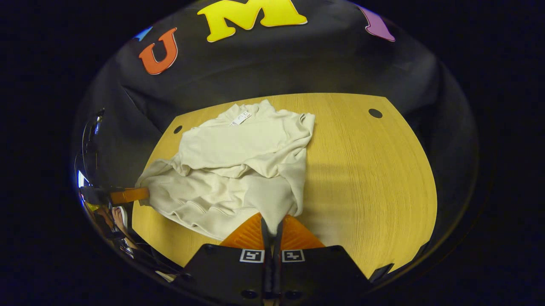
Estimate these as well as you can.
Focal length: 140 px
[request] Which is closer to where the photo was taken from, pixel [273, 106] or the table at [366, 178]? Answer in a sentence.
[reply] In the depth comparison of pixel [273, 106] and the table at [366, 178], the closer one is the table at [366, 178].
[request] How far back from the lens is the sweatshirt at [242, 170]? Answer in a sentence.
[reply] Seen from the camera, the sweatshirt at [242, 170] lies at a depth of 30.5 cm.
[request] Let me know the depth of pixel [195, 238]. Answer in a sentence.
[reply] Pixel [195, 238] lies at roughly 24.1 cm from the camera.
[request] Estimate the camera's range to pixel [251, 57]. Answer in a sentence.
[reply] The camera is separated from pixel [251, 57] by 37.5 cm.
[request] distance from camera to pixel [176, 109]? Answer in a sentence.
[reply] In camera coordinates, pixel [176, 109] has a depth of 60.8 cm.
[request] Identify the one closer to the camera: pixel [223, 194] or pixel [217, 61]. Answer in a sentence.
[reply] The nearer to the camera, of pixel [223, 194] and pixel [217, 61], is pixel [223, 194].
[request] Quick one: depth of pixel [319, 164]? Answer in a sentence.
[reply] Pixel [319, 164] is at a depth of 31.3 cm.
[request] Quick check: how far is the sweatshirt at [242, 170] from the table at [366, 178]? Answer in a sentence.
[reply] The distance separating the sweatshirt at [242, 170] and the table at [366, 178] is roughly 29.5 cm.
